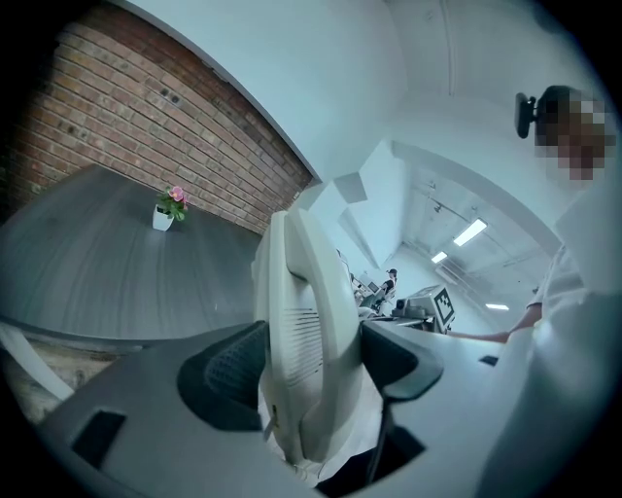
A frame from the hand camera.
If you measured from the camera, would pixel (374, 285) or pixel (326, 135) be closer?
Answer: Pixel (326, 135).
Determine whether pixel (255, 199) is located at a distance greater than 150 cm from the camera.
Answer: No.
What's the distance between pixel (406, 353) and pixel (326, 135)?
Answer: 118.5 cm.
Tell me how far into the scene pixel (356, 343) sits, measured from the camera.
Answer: 7.6 cm.
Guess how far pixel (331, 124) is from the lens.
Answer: 83.7 cm.
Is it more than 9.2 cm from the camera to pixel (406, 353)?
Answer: No.
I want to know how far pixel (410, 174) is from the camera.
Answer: 224.7 cm.
